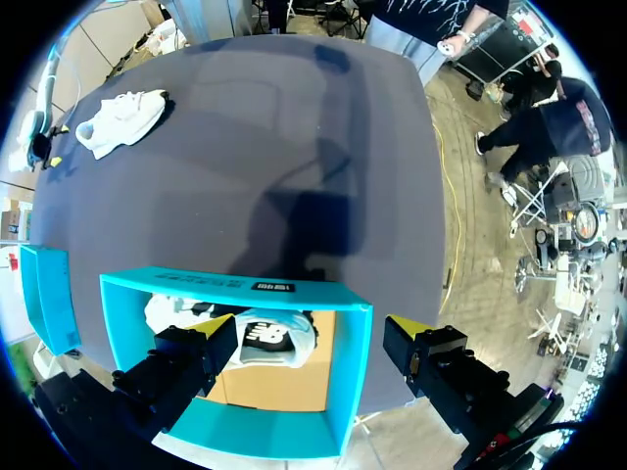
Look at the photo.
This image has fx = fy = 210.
Depth check: which is nearer the camera, the spot at column 313, row 335 or the spot at column 168, row 226? Answer in a sentence.
=> The spot at column 313, row 335 sits closer.
Checking: how far is the spot at column 184, row 184 from my camera right now in centimetres? Tell me briefly.
=> About 32.7 centimetres from the camera.
What's the depth to the spot at column 432, row 136 in centimetres? Answer in a sentence.
=> The spot at column 432, row 136 sits about 39.0 centimetres away.
Work out how far the spot at column 385, row 185 is from the spot at column 184, row 184. (Unit: centimetres) Tell me briefly.
=> About 38.1 centimetres apart.
From where this photo was taken, how far away is the spot at column 255, row 106 in centimetres? Answer in a sentence.
=> I'd say 34.7 centimetres.
